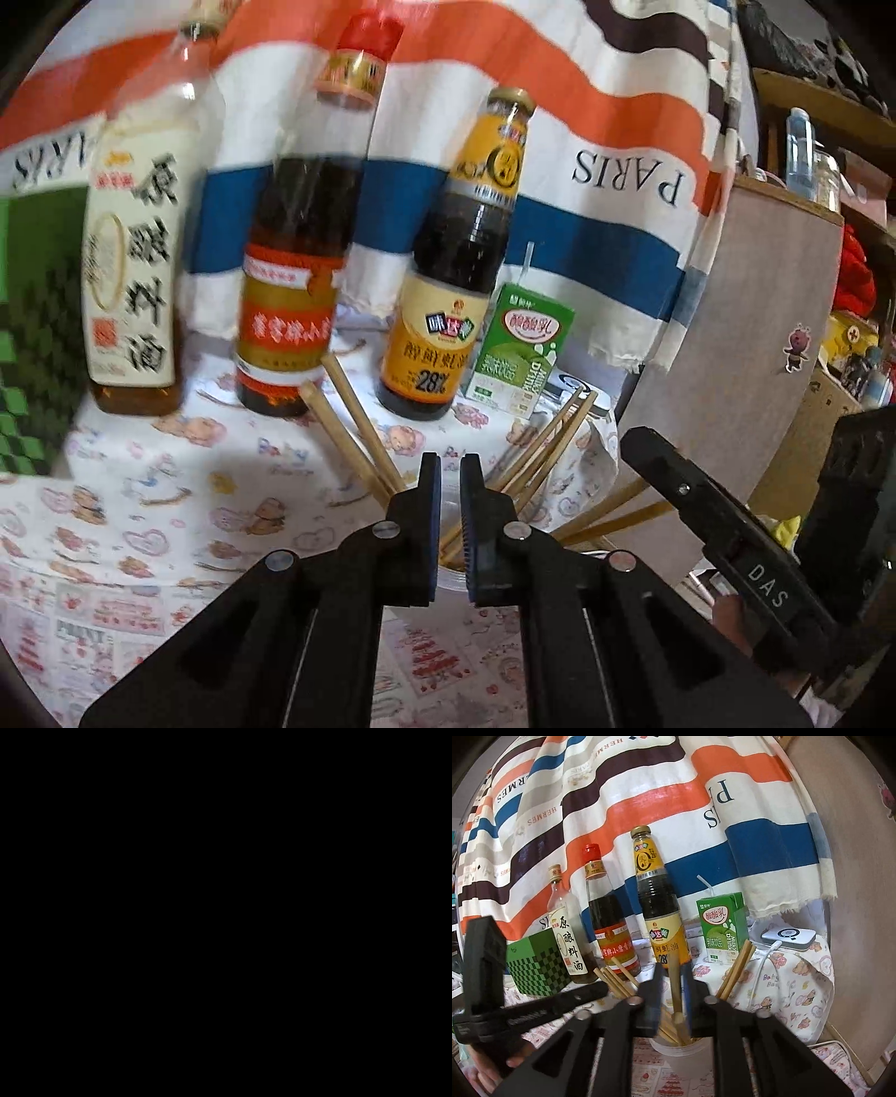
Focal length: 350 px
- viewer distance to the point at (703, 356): 12.1 inches
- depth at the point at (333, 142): 5.7 inches
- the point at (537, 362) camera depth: 11.3 inches
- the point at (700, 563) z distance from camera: 11.2 inches
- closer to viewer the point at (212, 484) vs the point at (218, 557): the point at (212, 484)
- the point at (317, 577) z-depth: 2.6 inches
